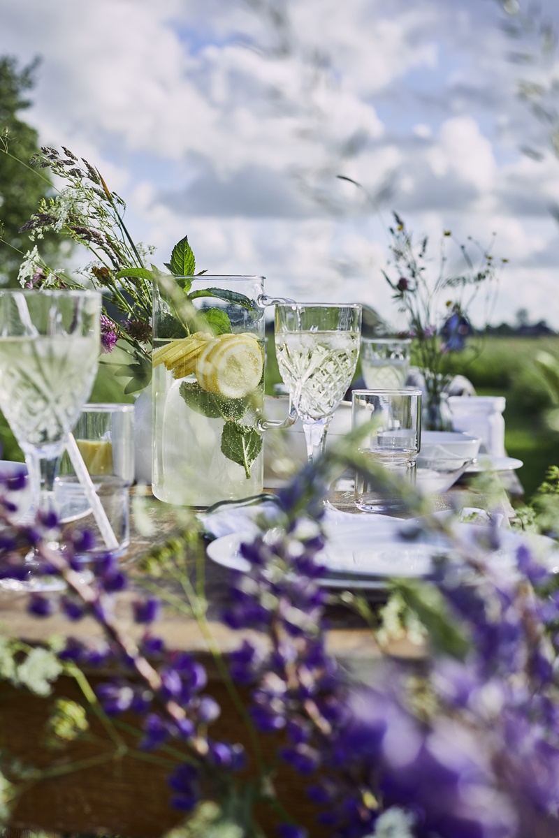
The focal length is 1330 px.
Along the viewing direction, how far away is the glass tumbler at column 387, row 445? I need it in feet. Digits only.
4.3
Quick one: depth of the crystal goblet at column 316, row 361? I need it in feet. Digits only.
4.1
Find the distance between the crystal goblet at column 316, row 361 and the glass tumbler at column 387, row 445. I need it in feet. Digits only.
0.4
